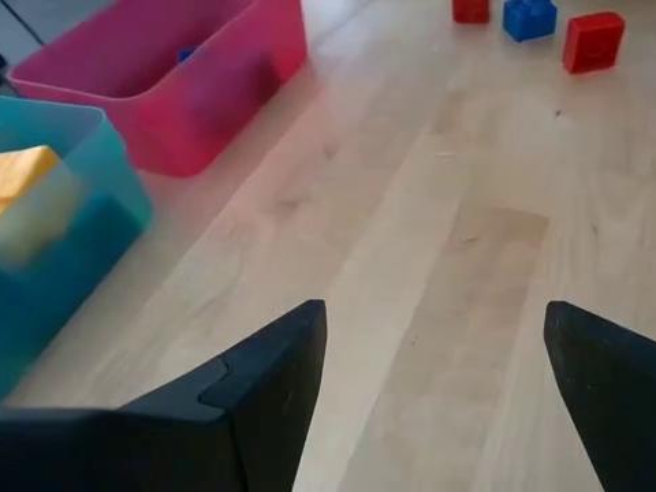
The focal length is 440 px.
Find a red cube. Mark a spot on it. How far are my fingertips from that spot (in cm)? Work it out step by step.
Where the fingertips would meet: at (435, 327), depth ≈ 11.0 cm
Red cube: at (596, 29), depth ≈ 29.1 cm
Forward = object depth - fingertip depth = 29.1 - 11.0 = 18.1 cm
Right of the fingertips ≈ 12.4 cm
Down from the fingertips ≈ -16.6 cm
Total distance = sqrt(forward^2 + right^2 + down^2) = sqrt(18.1^2 + 12.4^2 + (-16.6)^2) = 27.5 cm
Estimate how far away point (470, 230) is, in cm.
24.0
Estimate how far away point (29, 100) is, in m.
0.26
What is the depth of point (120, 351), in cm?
22.2
